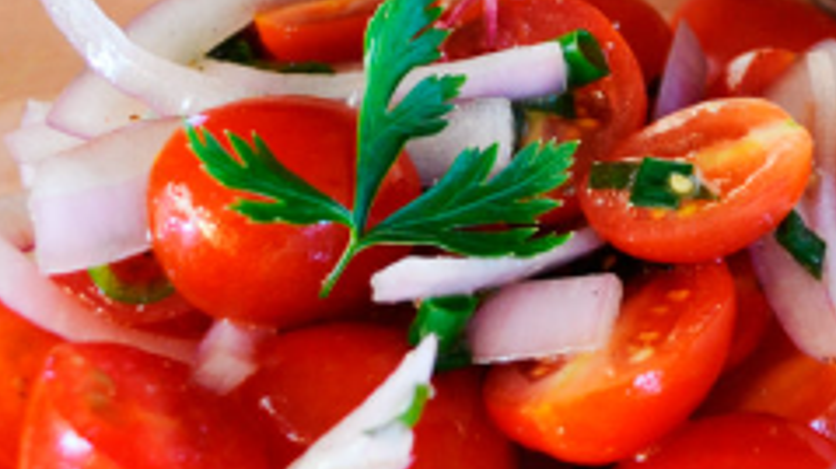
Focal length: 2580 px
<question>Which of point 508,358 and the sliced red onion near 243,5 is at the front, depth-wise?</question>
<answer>point 508,358</answer>
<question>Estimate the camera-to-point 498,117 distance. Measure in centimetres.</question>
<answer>28.2</answer>
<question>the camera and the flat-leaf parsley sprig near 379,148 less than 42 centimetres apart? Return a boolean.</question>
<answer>true</answer>
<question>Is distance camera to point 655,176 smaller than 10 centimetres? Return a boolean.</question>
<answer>false</answer>
